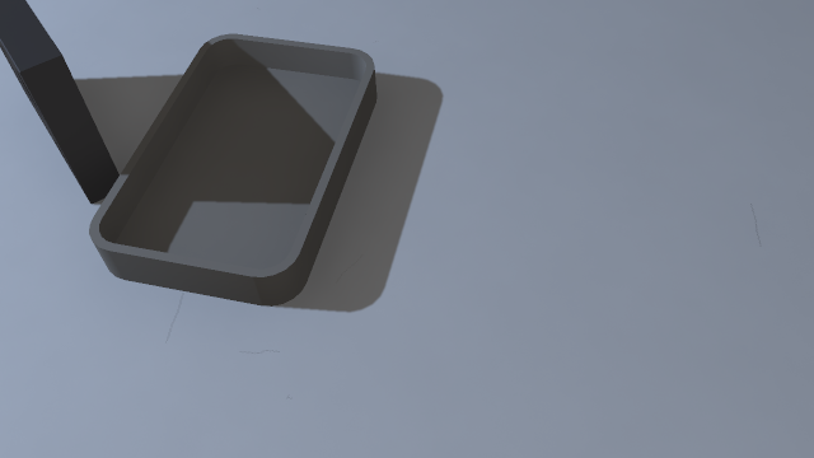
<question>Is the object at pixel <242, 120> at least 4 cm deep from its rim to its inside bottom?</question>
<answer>No</answer>
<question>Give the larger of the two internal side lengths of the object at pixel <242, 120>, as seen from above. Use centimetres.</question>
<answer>Approximately 18 cm</answer>
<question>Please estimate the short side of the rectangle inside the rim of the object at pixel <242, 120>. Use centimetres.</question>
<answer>Approximately 11 cm</answer>
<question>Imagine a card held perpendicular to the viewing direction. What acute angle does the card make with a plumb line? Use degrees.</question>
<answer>Approximately 51 deg</answer>
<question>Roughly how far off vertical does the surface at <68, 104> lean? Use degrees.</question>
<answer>Approximately 0 deg</answer>
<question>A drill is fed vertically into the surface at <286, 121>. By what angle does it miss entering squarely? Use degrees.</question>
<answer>Approximately 0 deg</answer>
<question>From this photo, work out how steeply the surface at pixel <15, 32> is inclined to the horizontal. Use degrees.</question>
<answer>Approximately 0 deg</answer>
